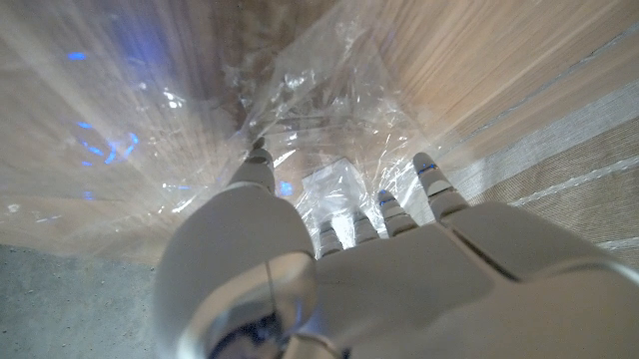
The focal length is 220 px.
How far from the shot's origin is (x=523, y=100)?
17.1cm

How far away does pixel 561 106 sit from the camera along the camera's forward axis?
206mm

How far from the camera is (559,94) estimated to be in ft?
0.585

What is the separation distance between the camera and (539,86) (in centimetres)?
15.7

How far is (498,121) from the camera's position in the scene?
195 millimetres

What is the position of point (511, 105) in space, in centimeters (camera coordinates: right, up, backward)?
(15.1, 6.2, -17.5)

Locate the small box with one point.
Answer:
(335, 189)

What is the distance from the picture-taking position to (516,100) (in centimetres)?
16.8

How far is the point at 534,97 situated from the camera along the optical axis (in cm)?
17.1

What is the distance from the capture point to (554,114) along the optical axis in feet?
0.734
